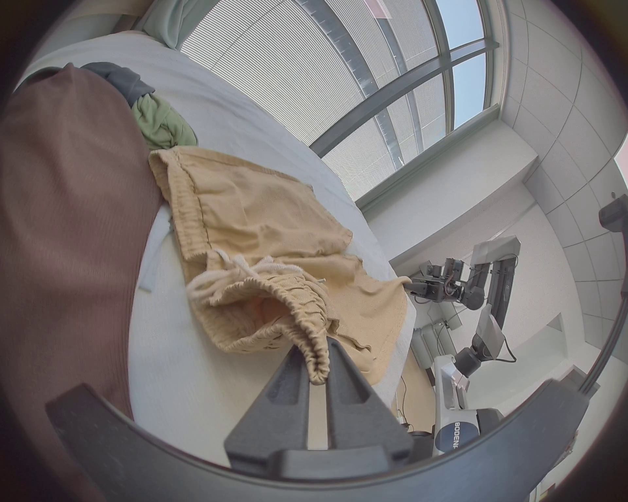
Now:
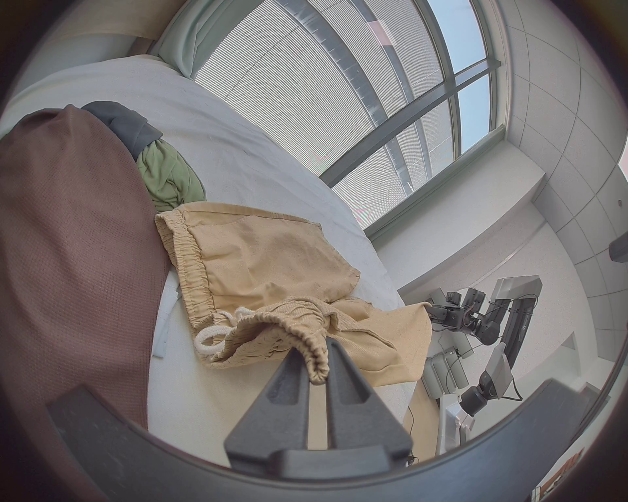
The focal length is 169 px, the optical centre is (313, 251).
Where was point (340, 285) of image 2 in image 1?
[334, 239]
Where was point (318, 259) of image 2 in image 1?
[311, 215]
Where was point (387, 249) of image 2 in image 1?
[376, 222]
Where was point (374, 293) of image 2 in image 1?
[366, 256]
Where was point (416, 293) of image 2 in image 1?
[405, 265]
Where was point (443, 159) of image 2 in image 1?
[435, 135]
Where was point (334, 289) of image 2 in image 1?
[328, 241]
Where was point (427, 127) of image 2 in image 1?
[419, 102]
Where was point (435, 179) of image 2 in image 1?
[426, 152]
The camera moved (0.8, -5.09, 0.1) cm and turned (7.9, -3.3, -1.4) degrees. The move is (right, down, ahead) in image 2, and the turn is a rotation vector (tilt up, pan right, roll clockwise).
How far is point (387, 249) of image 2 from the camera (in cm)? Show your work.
In image 1: (376, 222)
Lens distortion: small
Without the rotation = (376, 222) rotated by (-7.9, 3.3, 1.4) degrees = (387, 247)
Parallax in y = 247 - 249 = -2 px, too small to triangulate
Depth: about 215.9 cm
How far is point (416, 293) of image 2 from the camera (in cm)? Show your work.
In image 1: (405, 265)
Lens distortion: too large to triangulate
Depth: about 228.5 cm
